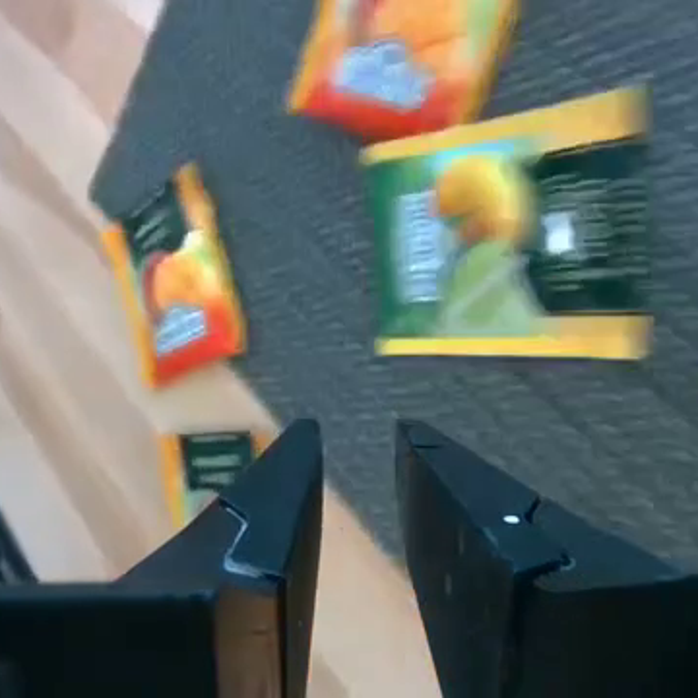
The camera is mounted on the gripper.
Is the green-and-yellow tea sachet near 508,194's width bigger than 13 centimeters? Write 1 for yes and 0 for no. 0
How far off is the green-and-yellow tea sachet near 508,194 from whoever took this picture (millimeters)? 174 millimeters
